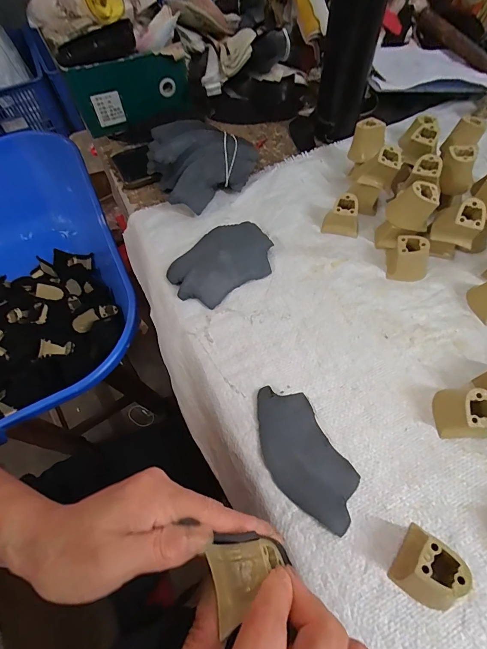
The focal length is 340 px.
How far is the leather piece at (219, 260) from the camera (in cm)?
39.5
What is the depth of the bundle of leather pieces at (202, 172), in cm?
44.6
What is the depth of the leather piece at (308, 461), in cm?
29.5
